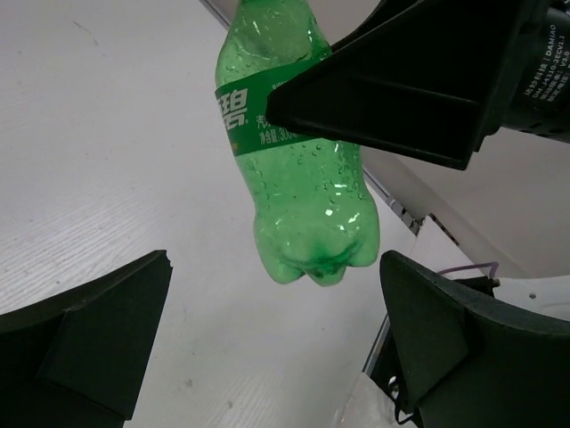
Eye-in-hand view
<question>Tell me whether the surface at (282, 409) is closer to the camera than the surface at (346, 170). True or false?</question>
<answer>False</answer>
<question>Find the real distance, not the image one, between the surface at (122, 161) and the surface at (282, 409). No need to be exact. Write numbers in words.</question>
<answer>Three hundred twenty millimetres</answer>
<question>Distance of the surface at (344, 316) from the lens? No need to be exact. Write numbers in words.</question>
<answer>Four hundred sixty-four millimetres</answer>
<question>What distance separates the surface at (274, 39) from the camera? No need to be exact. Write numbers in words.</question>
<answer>One hundred forty millimetres</answer>
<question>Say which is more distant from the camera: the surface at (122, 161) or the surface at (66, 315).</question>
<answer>The surface at (122, 161)</answer>
